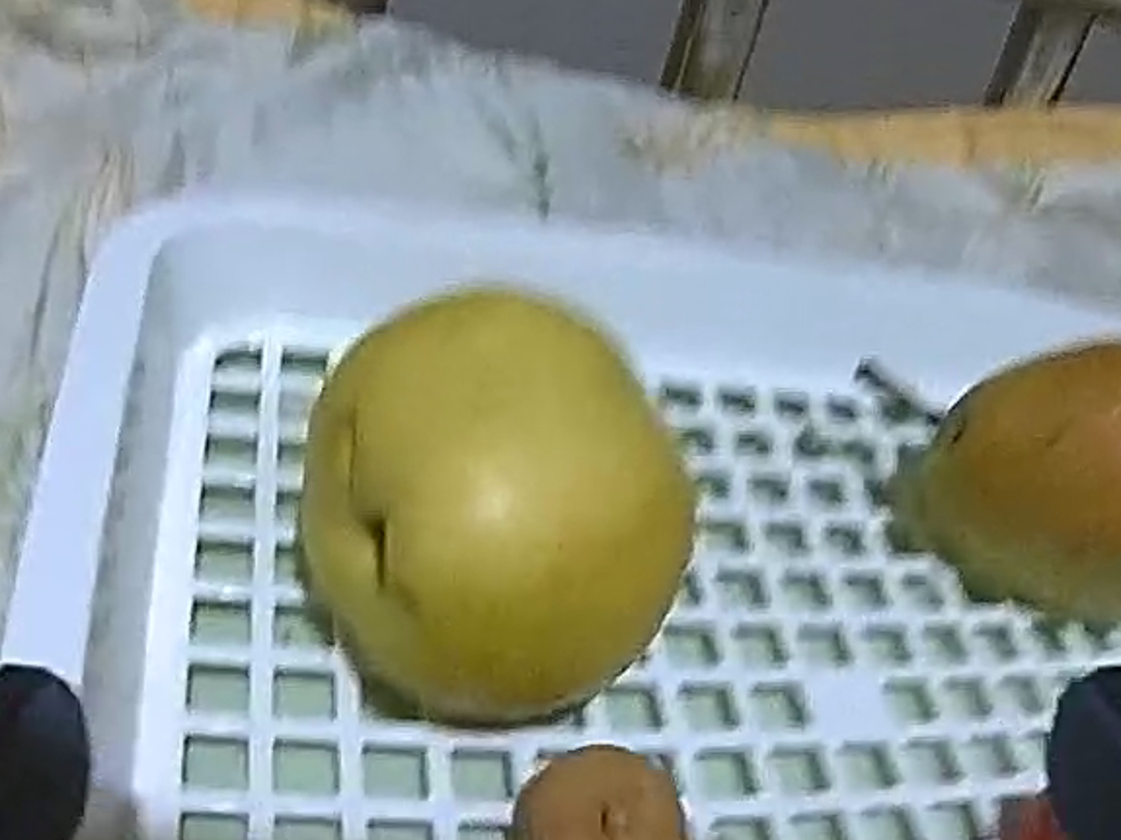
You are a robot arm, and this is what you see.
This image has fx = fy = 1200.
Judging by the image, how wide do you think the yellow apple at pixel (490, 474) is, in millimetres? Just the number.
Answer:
64
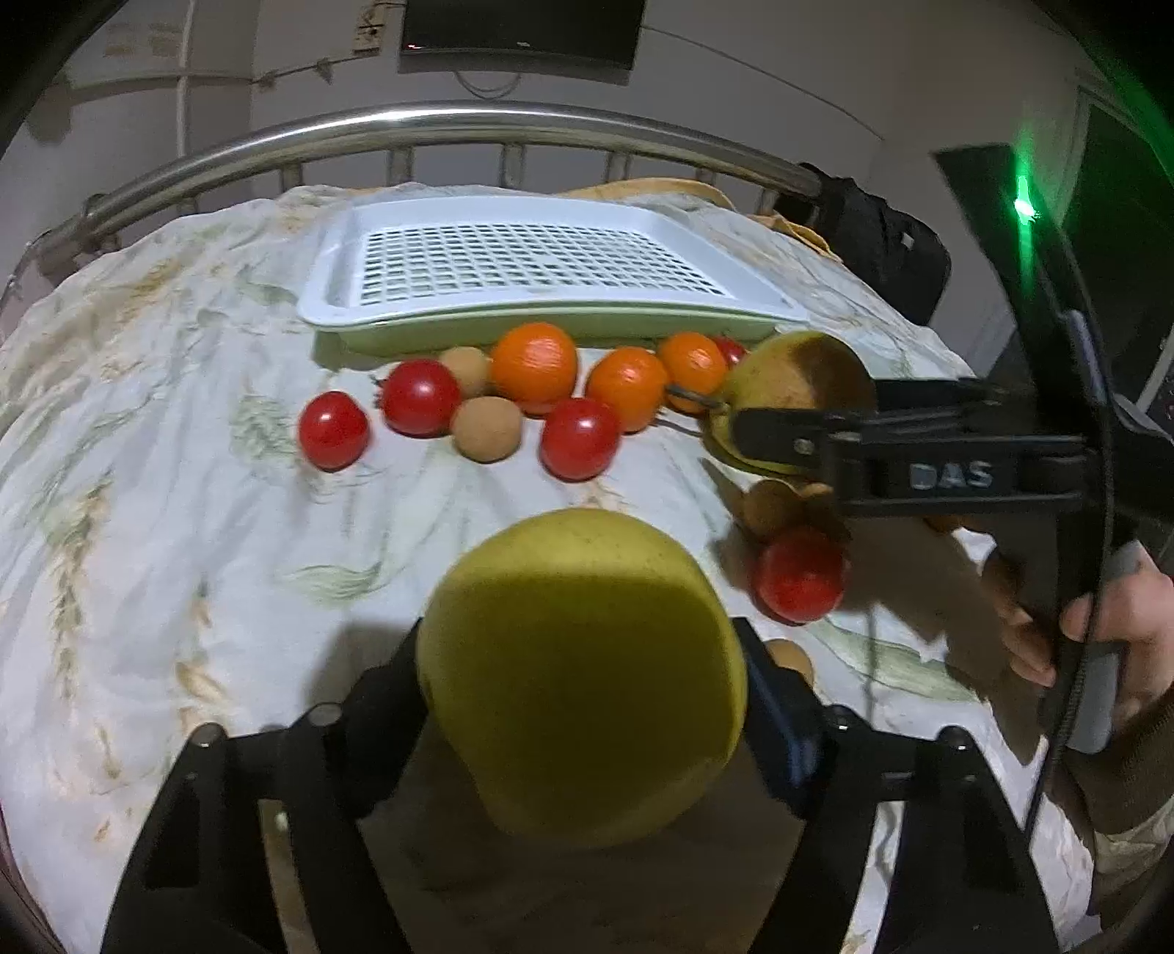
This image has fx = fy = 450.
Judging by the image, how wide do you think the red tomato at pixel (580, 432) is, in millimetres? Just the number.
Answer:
28
